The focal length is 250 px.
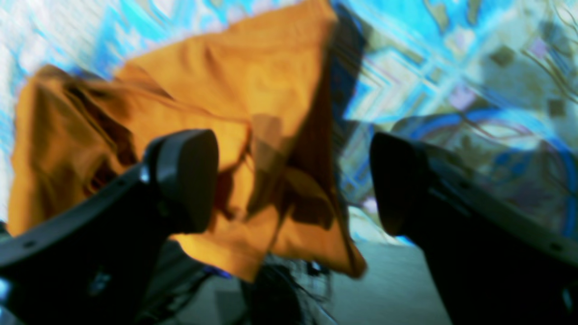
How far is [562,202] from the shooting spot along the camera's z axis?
0.356 ft

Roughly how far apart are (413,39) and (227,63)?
9.7 centimetres

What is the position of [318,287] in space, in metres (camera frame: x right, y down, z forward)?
(0.131, 0.546, 1.087)

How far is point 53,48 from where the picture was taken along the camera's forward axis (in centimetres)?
27.2

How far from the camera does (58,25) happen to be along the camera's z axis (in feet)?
0.858

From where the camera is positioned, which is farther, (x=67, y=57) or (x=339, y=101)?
(x=67, y=57)

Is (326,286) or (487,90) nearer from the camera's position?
(487,90)

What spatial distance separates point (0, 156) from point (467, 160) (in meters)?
0.574

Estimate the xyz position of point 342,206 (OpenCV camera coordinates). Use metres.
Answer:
(0.030, 0.024, 0.136)

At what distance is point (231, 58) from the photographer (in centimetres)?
13.2

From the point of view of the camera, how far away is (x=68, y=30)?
254mm

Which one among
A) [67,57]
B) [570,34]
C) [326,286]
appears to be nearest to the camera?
[570,34]

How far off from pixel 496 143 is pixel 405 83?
0.051m

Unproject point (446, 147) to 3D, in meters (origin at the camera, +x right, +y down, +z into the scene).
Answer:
(0.081, -0.008, 0.126)

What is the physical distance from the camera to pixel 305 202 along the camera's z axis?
0.411ft

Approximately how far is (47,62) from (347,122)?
1.163 feet

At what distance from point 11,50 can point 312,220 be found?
461 mm

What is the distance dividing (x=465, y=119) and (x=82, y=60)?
0.335 m

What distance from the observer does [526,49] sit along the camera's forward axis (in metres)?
0.109

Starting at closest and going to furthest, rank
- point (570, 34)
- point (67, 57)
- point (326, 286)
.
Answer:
point (570, 34) < point (67, 57) < point (326, 286)

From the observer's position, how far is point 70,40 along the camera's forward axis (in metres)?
0.256

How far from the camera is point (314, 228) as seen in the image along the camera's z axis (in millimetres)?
126

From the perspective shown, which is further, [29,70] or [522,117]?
[29,70]
